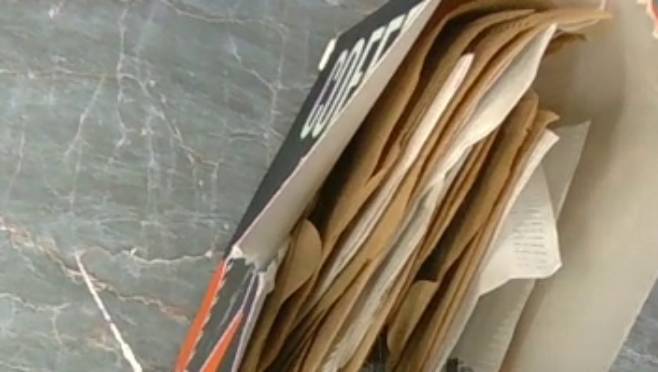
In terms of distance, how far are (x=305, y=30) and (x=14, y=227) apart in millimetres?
105

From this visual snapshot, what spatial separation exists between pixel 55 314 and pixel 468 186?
6.21 inches

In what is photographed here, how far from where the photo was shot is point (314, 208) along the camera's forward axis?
0.481ft

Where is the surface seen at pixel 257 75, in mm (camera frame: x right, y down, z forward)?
(-21, -33, 258)

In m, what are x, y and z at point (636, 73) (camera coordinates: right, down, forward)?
(0.056, -0.020, 0.145)

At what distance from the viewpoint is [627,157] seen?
147mm

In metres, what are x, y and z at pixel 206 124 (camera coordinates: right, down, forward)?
(-0.036, -0.018, 0.257)

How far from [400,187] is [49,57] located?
0.151 meters

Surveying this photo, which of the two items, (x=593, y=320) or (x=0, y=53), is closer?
(x=593, y=320)

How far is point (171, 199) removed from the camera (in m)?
0.256

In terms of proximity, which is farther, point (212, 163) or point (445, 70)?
point (212, 163)

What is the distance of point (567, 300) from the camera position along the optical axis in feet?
0.483

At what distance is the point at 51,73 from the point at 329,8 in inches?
3.32

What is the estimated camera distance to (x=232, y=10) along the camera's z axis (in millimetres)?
257

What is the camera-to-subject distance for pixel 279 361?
14.4 cm

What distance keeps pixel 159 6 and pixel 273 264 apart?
0.444 feet

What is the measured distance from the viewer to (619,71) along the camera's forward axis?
147 mm

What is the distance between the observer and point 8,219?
25.1 cm

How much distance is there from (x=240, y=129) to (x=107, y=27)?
0.047 meters

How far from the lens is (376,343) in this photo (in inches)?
5.71
